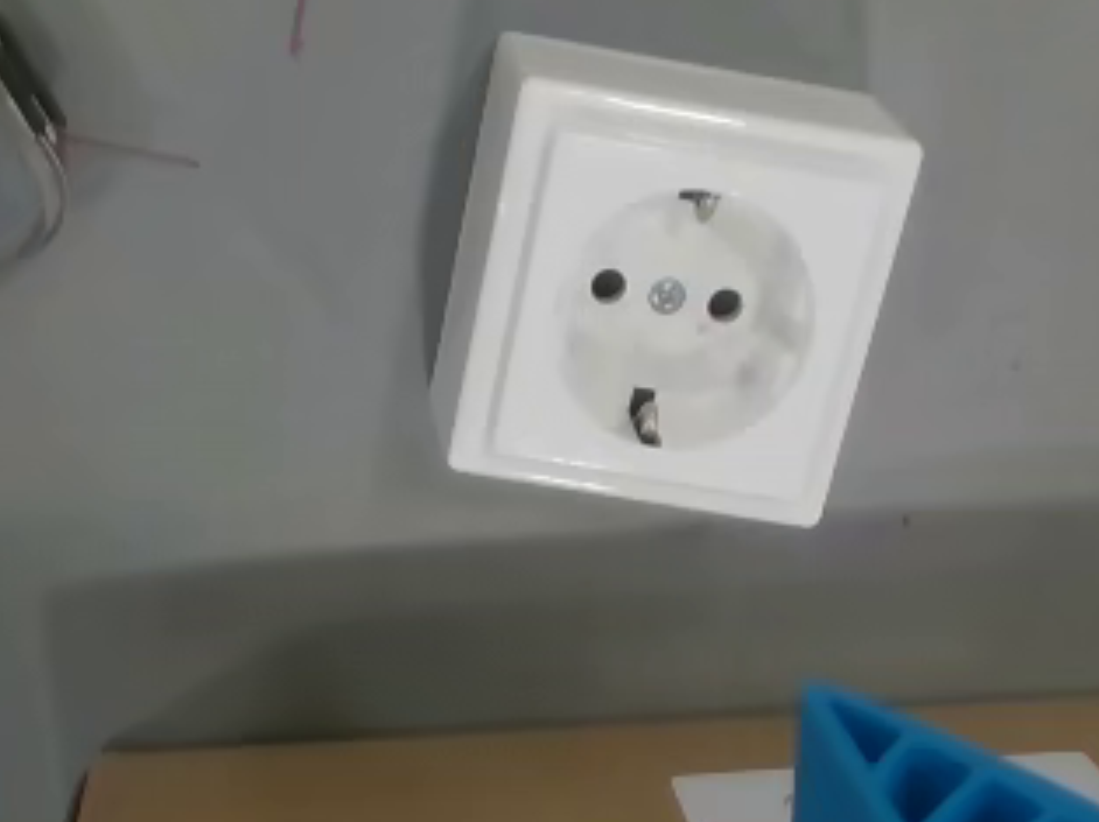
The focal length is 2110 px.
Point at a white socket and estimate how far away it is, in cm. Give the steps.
Position in the image: (677, 225)
Edges: (464, 248), (874, 321)
Span in pixels = sqrt((874 - 464)**2 + (321 - 248)**2) = 416 px
Real span ~ 6.4 cm
Depth = focal length * real span / span in pixels = 2110 * 6.4 / 416 = 32.5 cm
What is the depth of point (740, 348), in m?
0.34
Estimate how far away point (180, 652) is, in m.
0.40
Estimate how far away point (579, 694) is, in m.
0.40
